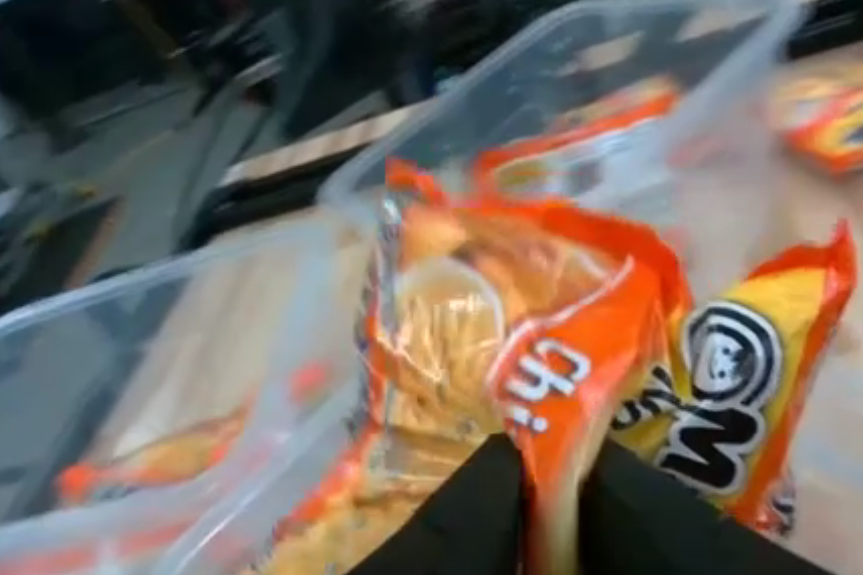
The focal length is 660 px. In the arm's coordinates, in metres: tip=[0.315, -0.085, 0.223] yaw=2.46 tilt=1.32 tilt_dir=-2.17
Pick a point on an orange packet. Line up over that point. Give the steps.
Orange packet: pixel (513, 327)
Where the gripper would land: (548, 465)
Gap right in the image ~ 0.001 m
Gap up in the image ~ 0.010 m
Image right, in the arm's axes = (cos(yaw), sin(yaw)) = (cos(2.46), sin(2.46)) = (-0.777, 0.630)
Image up, in the arm's axes = (-sin(yaw), cos(yaw)) = (-0.630, -0.777)
Move = gap right * image right + gap up * image up = 0.001 * (-0.777, 0.630) + 0.010 * (-0.630, -0.777) = (-0.007, -0.007) m
New position = tip + move = (0.315, -0.085) + (-0.007, -0.007) = (0.308, -0.092) m
Length of the move = sqrt((-0.007)**2 + (-0.007)**2) = 0.010 m
Lined up to begin with (within 0.02 m)? 0.010 < 0.02, so yes
